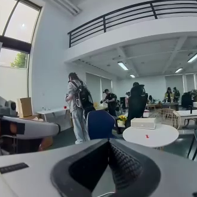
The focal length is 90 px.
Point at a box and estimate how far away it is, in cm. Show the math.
Location: (142, 122)
Edges: (130, 123), (156, 123)
Apparent span = 156 - 130 = 26 px
True span ≈ 25.1 cm
Distance = focal length * true span / apparent span = 90 * 25.1 / 26 = 86.9 cm
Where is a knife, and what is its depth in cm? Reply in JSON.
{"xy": [147, 136], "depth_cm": 68.3}
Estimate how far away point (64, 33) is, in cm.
289.1
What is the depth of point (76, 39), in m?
2.984
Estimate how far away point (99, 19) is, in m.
2.511
